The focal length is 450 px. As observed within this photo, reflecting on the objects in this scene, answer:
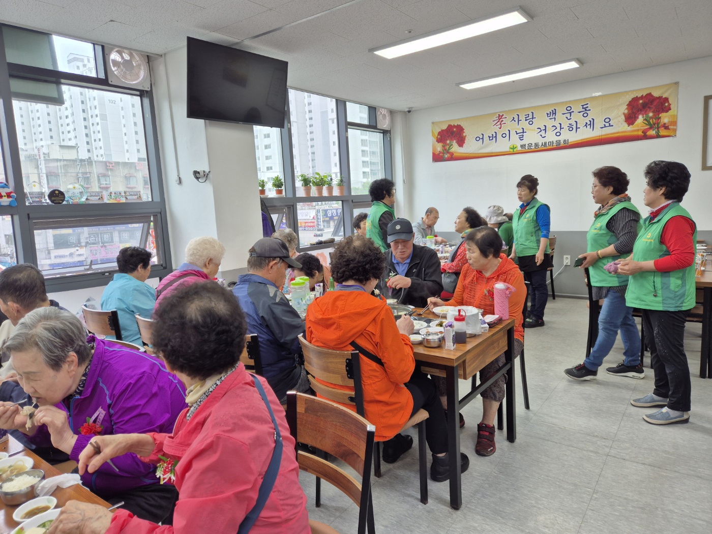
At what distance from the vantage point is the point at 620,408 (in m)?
2.92

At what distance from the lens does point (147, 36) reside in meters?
3.64

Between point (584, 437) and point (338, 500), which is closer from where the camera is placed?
point (338, 500)

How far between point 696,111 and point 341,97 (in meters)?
4.28

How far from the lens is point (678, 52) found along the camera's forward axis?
4.84 meters

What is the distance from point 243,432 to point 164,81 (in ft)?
13.8

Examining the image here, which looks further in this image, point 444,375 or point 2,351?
point 444,375

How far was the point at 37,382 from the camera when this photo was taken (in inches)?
49.5

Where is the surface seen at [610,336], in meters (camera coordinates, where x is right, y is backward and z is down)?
(1.85, -3.23, 0.51)

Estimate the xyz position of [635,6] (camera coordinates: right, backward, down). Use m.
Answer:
(2.22, -3.53, -2.06)

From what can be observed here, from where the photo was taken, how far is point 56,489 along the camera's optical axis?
115cm

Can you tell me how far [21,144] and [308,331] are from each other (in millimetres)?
3201

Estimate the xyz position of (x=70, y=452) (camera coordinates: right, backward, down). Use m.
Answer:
(-0.79, -1.23, 0.51)

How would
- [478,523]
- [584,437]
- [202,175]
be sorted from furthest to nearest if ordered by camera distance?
[202,175] > [584,437] > [478,523]

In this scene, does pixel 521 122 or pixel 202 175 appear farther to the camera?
pixel 521 122

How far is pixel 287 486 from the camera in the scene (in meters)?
0.98

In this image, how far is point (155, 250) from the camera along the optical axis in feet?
14.9

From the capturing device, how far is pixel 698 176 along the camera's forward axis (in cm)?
528

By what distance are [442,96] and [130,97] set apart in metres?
4.08

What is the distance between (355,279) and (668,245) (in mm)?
1901

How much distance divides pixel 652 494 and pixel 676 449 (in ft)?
1.65

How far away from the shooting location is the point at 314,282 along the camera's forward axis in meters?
3.31

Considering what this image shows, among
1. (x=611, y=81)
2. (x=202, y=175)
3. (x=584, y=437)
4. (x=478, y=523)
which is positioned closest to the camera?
(x=478, y=523)
